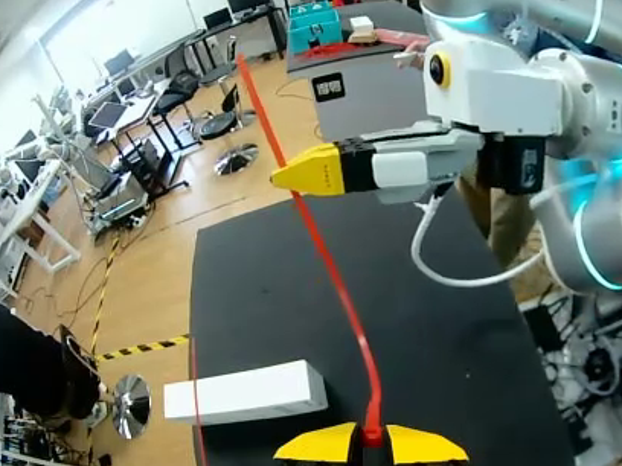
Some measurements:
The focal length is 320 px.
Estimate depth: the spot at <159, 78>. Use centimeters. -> 399.2 centimeters
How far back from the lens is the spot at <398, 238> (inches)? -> 26.9 inches
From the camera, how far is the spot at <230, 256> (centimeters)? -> 78.8 centimeters
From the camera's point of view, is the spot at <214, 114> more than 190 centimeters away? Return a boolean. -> True
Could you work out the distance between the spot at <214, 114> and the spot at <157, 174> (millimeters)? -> 1081 millimeters
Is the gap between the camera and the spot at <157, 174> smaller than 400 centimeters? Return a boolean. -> True
